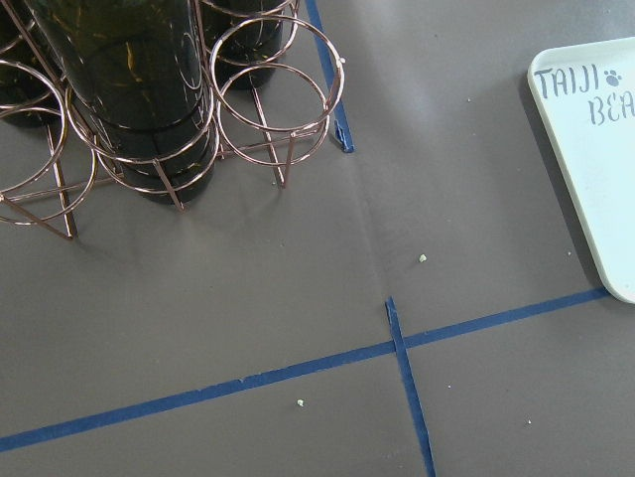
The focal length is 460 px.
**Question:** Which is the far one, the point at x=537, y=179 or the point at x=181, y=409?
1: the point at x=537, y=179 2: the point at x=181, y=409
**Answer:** 1

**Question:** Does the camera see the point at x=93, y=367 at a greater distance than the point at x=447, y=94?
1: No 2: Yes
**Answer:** 1

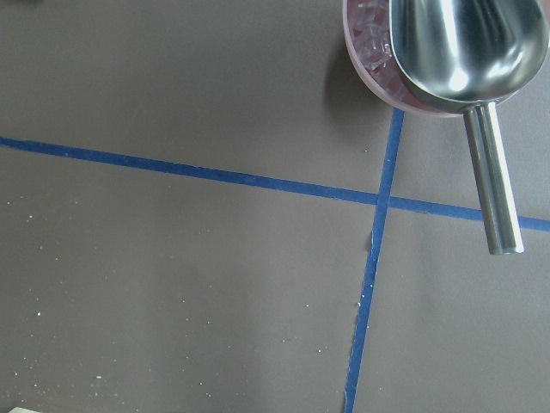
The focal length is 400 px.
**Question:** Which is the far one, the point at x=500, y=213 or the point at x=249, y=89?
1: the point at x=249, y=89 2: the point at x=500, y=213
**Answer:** 1

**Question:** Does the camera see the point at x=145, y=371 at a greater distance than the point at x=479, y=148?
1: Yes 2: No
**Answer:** 1

